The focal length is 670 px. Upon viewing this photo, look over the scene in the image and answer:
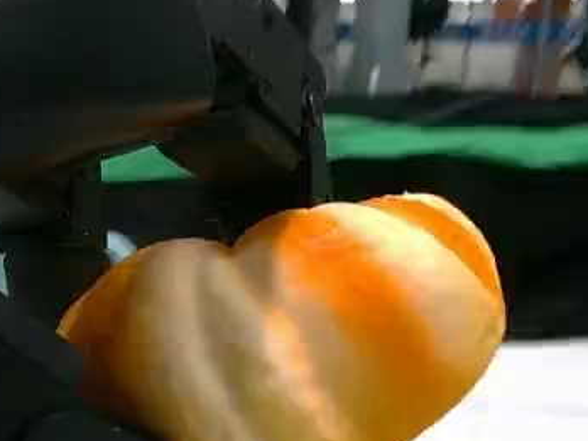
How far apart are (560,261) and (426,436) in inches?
15.98

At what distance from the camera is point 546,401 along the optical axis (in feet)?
1.170

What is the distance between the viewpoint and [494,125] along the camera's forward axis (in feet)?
2.702

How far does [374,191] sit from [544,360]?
0.290 m

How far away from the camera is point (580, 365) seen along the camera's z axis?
0.408 m

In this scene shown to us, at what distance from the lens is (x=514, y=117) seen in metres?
0.867

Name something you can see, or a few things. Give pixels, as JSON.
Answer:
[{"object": "bread", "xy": [294, 348]}]

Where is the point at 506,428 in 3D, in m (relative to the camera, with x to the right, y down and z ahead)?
(0.102, 0.101, 0.324)

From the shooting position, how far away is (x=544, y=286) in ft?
2.176

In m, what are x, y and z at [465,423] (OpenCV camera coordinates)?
(0.084, 0.100, 0.328)

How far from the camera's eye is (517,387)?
37.2 centimetres

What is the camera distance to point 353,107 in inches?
34.31

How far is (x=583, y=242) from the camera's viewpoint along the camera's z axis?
662mm
